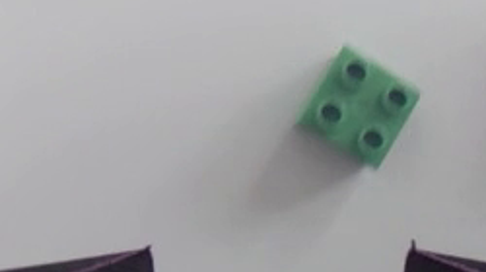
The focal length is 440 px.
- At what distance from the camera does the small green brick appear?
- 0.143 m or so.
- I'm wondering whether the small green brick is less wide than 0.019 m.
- No.
